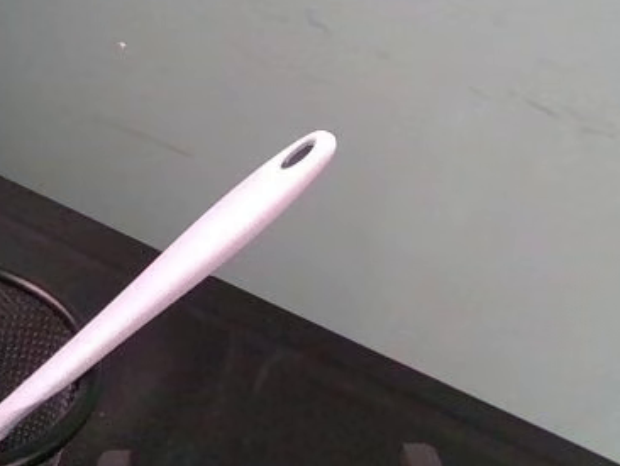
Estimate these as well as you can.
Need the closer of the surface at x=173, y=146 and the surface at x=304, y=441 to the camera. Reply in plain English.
The surface at x=304, y=441.
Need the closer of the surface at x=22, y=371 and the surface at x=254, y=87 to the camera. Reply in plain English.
The surface at x=22, y=371.
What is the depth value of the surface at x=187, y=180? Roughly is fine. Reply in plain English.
Maybe 76 centimeters.
